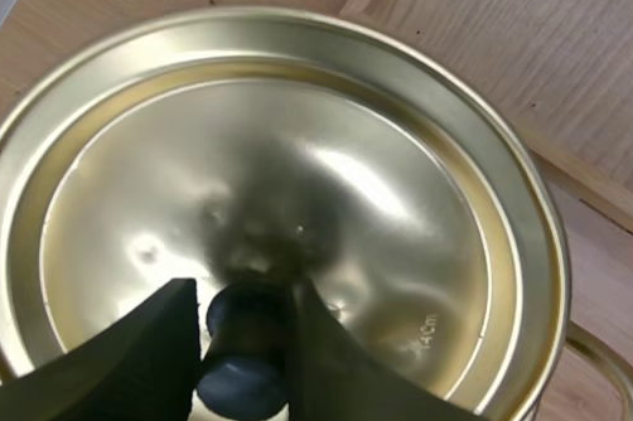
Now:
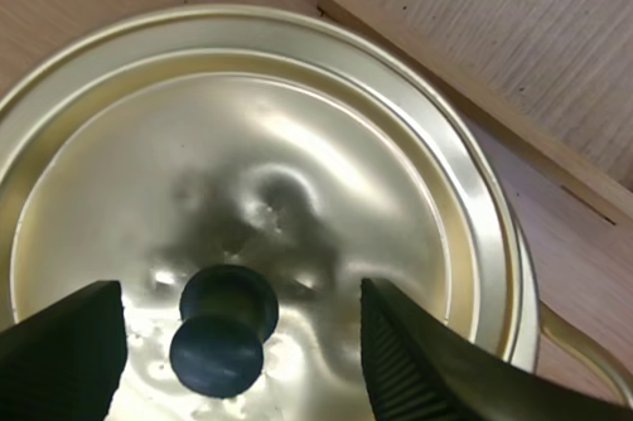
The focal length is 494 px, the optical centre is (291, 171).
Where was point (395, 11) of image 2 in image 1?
[409, 36]
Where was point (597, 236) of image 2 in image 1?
[619, 249]
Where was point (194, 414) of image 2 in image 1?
hidden
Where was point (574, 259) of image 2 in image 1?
[596, 271]
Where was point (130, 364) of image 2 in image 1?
hidden
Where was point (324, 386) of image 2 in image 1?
hidden
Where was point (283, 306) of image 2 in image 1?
hidden
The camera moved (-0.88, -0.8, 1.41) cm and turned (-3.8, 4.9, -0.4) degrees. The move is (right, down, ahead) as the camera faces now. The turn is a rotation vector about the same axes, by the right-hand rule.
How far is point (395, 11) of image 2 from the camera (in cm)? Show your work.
Same point in image 1: (409, 36)
Lens distortion: small
Without the rotation = (409, 36) rotated by (3.8, -4.9, 0.4) degrees = (368, 3)
Parallax in x = 368 − 395 = -27 px
Pixels from centre = 368 − 291 = 77 px
Depth = (focal length × move right − pixels from centre × move ahead) / parallax = (494 × (-0.88) − 77 × 1.41) / (-27) = (-434.72 − 108.57) / (-27) = -543.29 / (-27) = 20.1 cm
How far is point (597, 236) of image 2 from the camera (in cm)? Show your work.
Same point in image 1: (619, 249)
Lens distortion: small
Without the rotation = (619, 249) rotated by (3.8, -4.9, 0.4) degrees = (559, 215)
Parallax in x = 559 − 597 = -38 px
Pixels from centre = 559 − 291 = 268 px
Depth = (focal length × move right − pixels from centre × move ahead) / parallax = (494 × (-0.88) − 268 × 1.41) / (-38) = (-434.72 − 377.88) / (-38) = -812.6 / (-38) = 21.4 cm
